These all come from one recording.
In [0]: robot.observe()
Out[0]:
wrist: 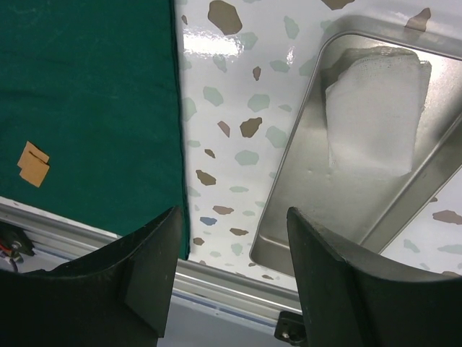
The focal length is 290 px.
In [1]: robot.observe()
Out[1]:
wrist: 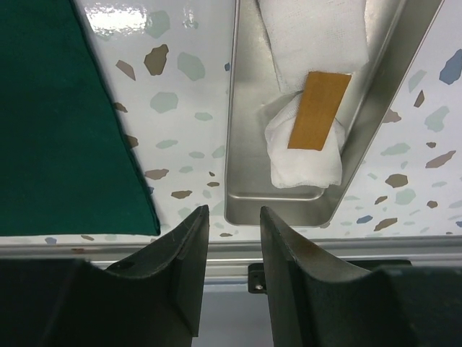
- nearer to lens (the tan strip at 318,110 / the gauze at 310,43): gauze
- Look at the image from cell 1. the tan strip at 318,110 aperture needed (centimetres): 2.4
